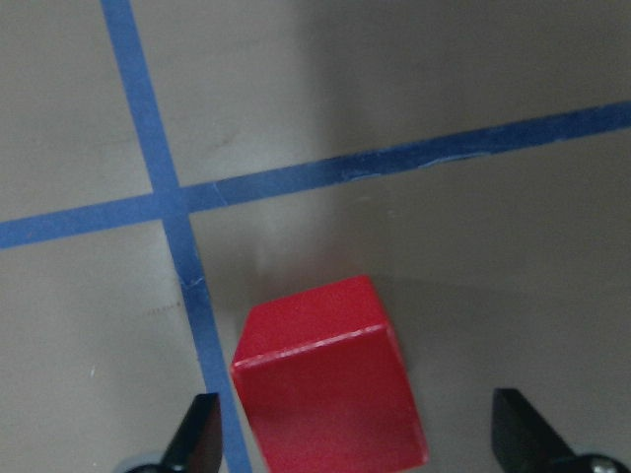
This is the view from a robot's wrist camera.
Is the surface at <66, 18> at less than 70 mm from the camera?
No.
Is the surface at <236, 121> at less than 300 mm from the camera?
Yes.
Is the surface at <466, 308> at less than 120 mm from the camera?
No.
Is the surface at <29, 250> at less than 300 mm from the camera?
Yes.
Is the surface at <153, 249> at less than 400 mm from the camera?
Yes.
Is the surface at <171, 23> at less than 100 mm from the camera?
No.
